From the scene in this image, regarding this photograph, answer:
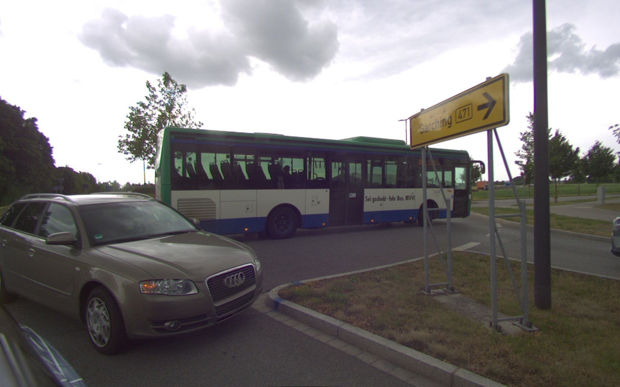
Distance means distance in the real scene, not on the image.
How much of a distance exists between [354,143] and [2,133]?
49.5 meters

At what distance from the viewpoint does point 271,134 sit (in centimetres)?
904

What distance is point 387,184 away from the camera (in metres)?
10.8

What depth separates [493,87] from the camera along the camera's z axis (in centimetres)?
305

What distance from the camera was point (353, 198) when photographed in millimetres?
10329

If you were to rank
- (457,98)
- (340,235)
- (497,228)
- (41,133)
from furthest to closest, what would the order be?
1. (41,133)
2. (497,228)
3. (340,235)
4. (457,98)

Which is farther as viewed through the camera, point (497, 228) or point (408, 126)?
point (497, 228)

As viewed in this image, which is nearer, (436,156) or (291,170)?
(291,170)

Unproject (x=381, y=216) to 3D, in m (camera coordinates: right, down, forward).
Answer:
(2.56, 0.80, 10.85)

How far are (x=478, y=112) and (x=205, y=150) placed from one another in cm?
862

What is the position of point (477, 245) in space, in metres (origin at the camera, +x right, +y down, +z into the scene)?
(4.30, 1.28, 8.04)

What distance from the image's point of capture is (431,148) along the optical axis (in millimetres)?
11932

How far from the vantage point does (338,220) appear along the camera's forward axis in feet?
33.3

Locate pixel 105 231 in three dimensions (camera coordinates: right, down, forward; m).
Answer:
(-3.26, 0.61, 5.25)

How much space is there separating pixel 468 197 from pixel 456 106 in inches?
415

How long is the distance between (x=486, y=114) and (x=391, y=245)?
17.9 ft

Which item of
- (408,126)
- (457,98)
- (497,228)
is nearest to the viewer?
(457,98)

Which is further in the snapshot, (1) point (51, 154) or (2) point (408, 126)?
(1) point (51, 154)

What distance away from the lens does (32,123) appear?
162 feet

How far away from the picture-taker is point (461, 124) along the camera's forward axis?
348 centimetres

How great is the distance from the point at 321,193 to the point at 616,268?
257 inches

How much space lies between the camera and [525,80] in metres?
2.74

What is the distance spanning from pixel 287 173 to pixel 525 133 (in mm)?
6878
